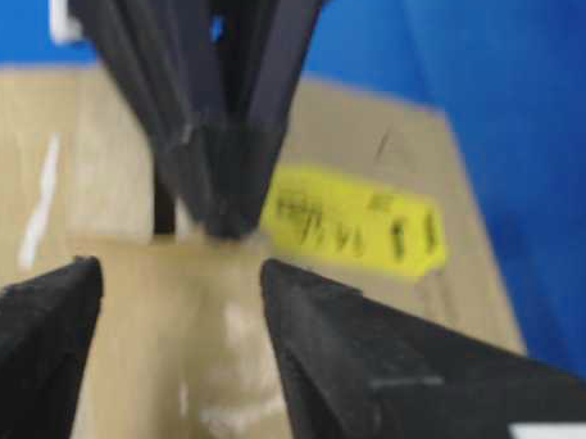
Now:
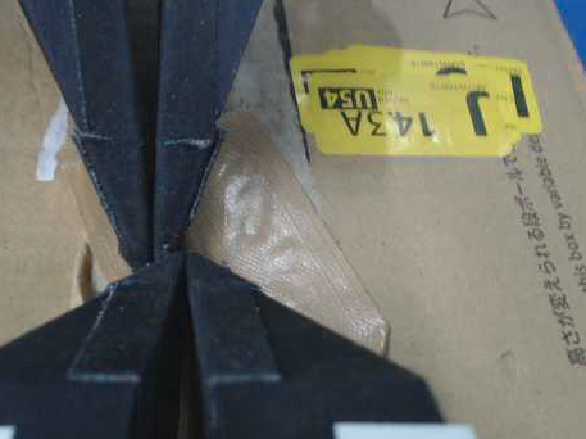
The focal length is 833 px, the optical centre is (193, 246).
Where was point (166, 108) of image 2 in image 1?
moved
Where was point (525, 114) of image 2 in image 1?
[434, 249]
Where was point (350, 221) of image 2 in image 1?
hidden
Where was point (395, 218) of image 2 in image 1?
hidden
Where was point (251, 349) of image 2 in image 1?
on the gripper
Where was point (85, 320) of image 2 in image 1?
on the gripper
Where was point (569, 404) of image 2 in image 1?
out of view
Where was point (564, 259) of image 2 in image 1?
hidden
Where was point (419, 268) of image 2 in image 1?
hidden
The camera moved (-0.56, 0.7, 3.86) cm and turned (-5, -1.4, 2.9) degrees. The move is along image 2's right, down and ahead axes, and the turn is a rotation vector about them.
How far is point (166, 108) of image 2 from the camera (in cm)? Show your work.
Same point in image 1: it moved, so can't triangulate
Depth ≈ 14.9 cm
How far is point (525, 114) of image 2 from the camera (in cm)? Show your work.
Same point in image 1: (434, 249)
Lens distortion: small
Corrected for the turn = (434, 249) rotated by (5, 1.4, -2.9) degrees = (455, 163)
Parallax in x = 455 − 525 = -70 px
Pixels from centre = 455 − 193 = 262 px
Depth = (focal length × move right − pixels from centre × move ahead) ÷ parallax = (833 × (-0.56) − 262 × 3.86) ÷ (-70) = (-466.48 − 1011.32) ÷ (-70) = -1477.8 ÷ (-70) = 21.1 cm
